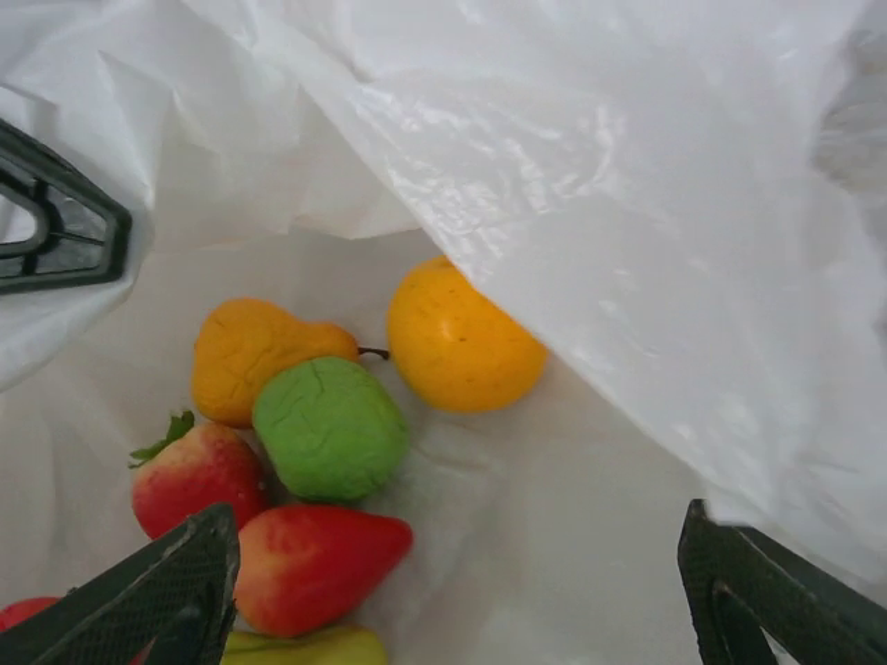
A tray lid slides in from the camera's right side. Which is hidden last: the orange pear @ (257, 358) or the yellow-orange citrus @ (460, 340)?
Answer:
the orange pear
If a loop walks image rows from top to bottom, which of the orange pear @ (257, 358) or the strawberry @ (320, 561) does it hit last?
Answer:
the strawberry
Should a stitched panorama frame go on the right or left edge to reveal more space on the orange pear @ (257, 358)'s side of the gripper?
Answer:
left
Suppose the strawberry @ (320, 561) and the yellow-orange citrus @ (460, 340) switched positions. On which side of the strawberry @ (320, 561) would the yellow-orange citrus @ (460, 340) then be, left or right?
Answer:
left
To bring the green apple @ (330, 428) and the gripper together by moving only the gripper, which way should it go in the camera view: right or left?
Answer:
left
Of the gripper's left or right sides in the wrist camera view, which one lacks the green apple @ (330, 428)?
Answer:
right
